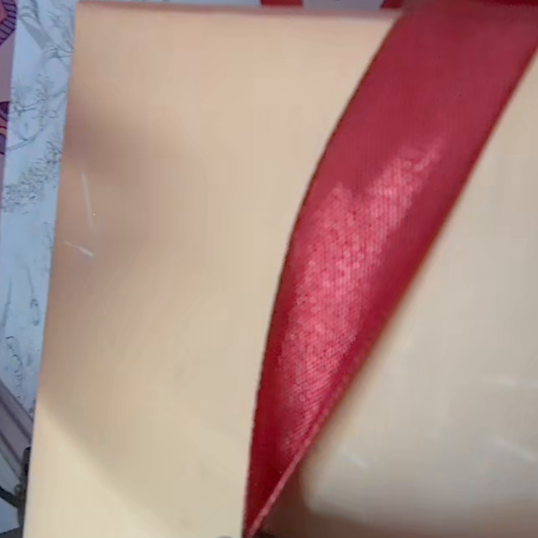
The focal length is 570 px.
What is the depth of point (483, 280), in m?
0.07
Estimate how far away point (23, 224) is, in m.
0.51
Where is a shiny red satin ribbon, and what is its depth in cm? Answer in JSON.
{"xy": [452, 58], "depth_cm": 7.1}
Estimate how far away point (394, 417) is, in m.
0.08
